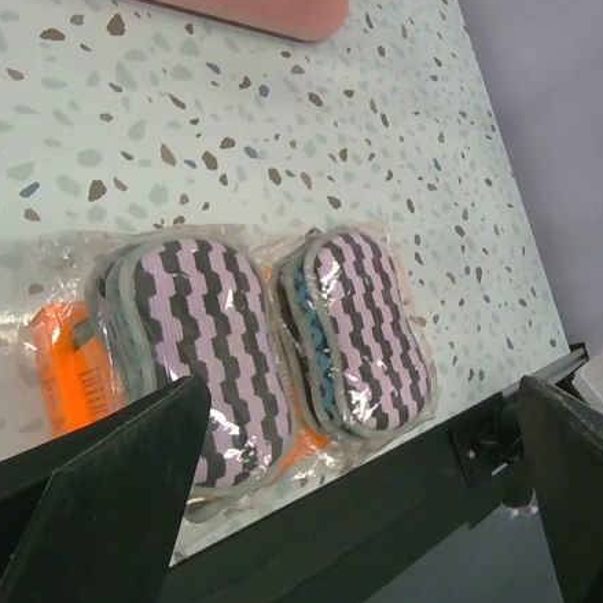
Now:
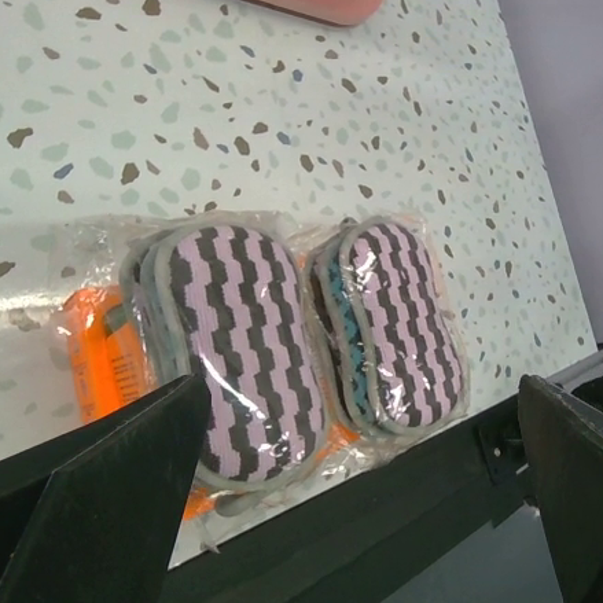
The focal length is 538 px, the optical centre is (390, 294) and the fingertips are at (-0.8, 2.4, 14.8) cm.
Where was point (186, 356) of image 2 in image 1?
[151, 367]
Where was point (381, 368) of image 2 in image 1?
[347, 374]
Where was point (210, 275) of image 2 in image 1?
[174, 287]
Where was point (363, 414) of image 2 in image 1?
[331, 419]
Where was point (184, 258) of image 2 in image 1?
[148, 272]
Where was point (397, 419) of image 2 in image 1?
[364, 423]
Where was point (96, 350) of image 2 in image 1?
[64, 365]
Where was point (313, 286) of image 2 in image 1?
[280, 296]
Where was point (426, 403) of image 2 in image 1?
[393, 406]
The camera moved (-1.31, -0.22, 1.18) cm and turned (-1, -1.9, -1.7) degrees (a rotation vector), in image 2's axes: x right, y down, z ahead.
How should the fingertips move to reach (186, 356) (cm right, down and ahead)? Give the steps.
Same point in image 1: (151, 367)
Lens distortion: small, but the parallax is too slight for a reliable depth
Depth by eye ≈ 27.4 cm
Right of the camera = (x - centre x) · depth / focal length = (186 - 390) · 27.4 / 538 = -10.4 cm
Down from the camera = (y - centre y) · depth / focal length = (356 - 294) · 27.4 / 538 = 3.2 cm
Offset = (right, down, depth) - fingertips = (-10.4, 3.2, 27.4) - (-0.8, 2.4, 14.8) = (-9.6, 0.8, 12.6) cm
Would the fingertips close on that exact spot? no
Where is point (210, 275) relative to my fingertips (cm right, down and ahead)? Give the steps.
Same point in image 1: (174, 287)
Lens distortion: small, but the parallax is too slight for a reliable depth
Depth by eye ≈ 28.4 cm
Right of the camera = (x - centre x) · depth / focal length = (210 - 390) · 28.4 / 538 = -9.5 cm
Down from the camera = (y - centre y) · depth / focal length = (275 - 294) · 28.4 / 538 = -1.0 cm
Offset = (right, down, depth) - fingertips = (-9.5, -1.0, 28.4) - (-0.8, 2.4, 14.8) = (-8.7, -3.4, 13.6) cm
Would the fingertips close on that exact spot? no
